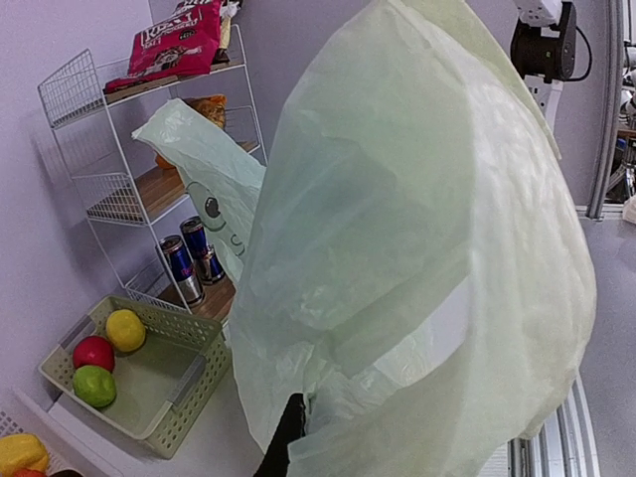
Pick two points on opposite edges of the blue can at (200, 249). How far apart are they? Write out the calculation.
Real size ≈ 13.8 cm
Edge pixels: (186, 219), (215, 282)
Size in the image = sqrt((215 - 186)^2 + (282 - 219)^2) = 69 px
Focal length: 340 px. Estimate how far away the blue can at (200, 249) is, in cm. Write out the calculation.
Depth = focal length * real size / size in the image = 340 * 13.8 / 69 = 68.0 cm
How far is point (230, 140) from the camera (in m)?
0.30
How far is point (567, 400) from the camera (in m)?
0.31
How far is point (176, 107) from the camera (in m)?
0.29
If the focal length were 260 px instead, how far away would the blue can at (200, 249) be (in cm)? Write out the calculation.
Depth = focal length * real size / size in the image = 260 * 13.8 / 69 = 52.0 cm
